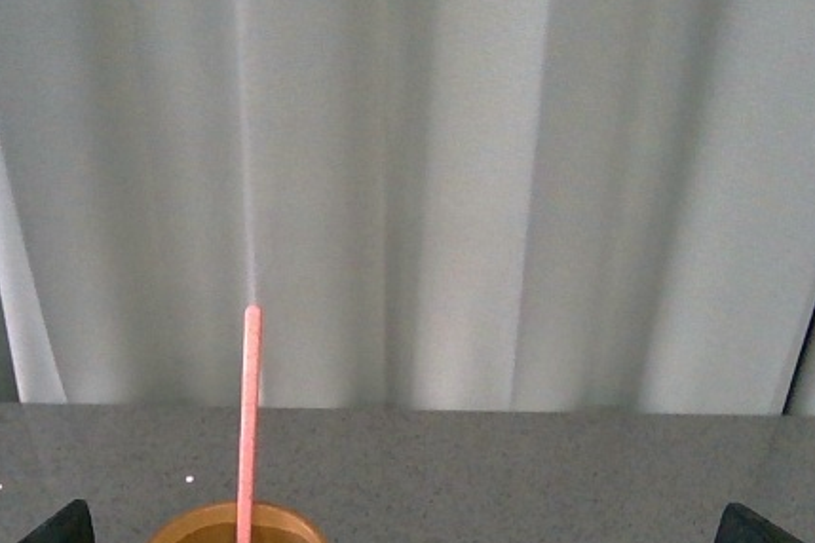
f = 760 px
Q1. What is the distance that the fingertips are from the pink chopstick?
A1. Around 24.3 centimetres to the pink chopstick.

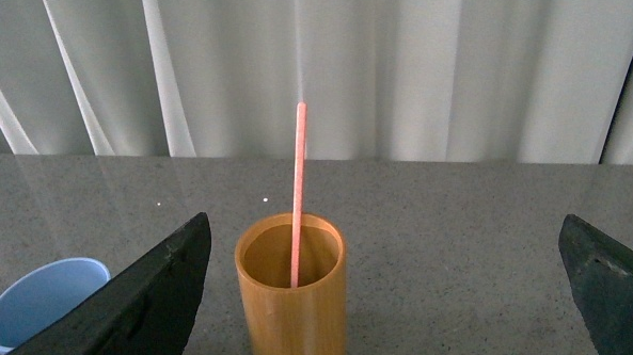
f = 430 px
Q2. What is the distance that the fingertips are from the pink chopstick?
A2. Around 23.9 centimetres to the pink chopstick.

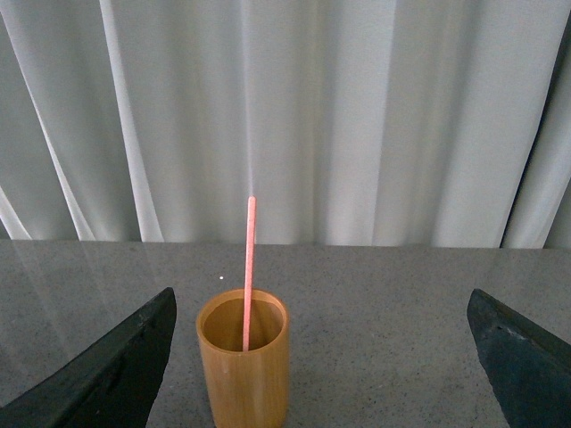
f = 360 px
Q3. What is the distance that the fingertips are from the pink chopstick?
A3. Around 24.1 centimetres to the pink chopstick.

